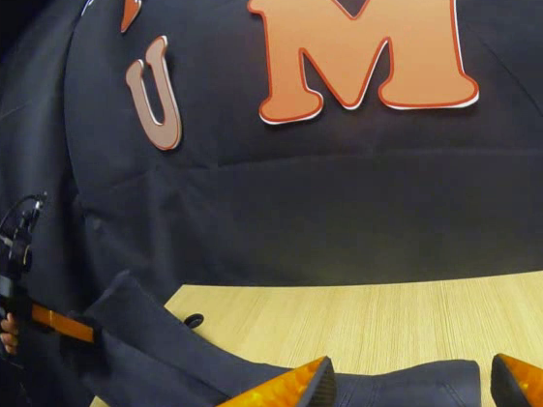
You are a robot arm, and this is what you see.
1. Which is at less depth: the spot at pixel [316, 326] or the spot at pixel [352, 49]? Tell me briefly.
The spot at pixel [352, 49].
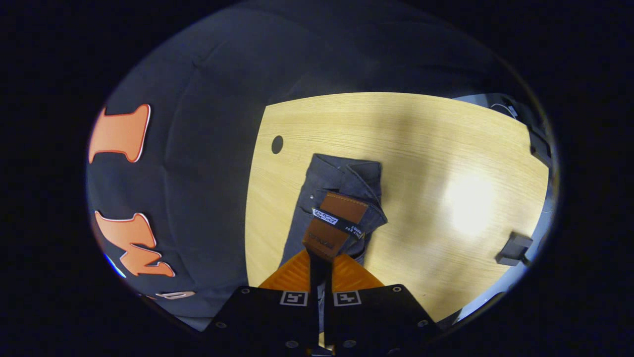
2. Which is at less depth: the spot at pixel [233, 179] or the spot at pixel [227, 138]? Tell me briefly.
The spot at pixel [227, 138].
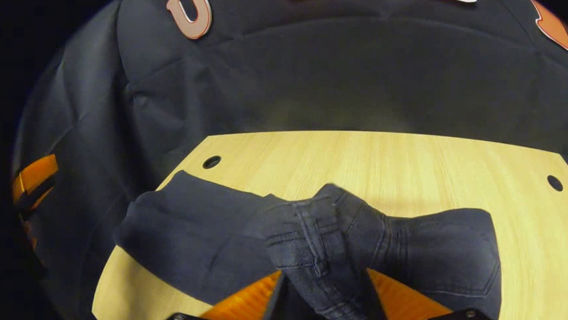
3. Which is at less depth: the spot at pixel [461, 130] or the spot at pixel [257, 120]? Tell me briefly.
The spot at pixel [461, 130].
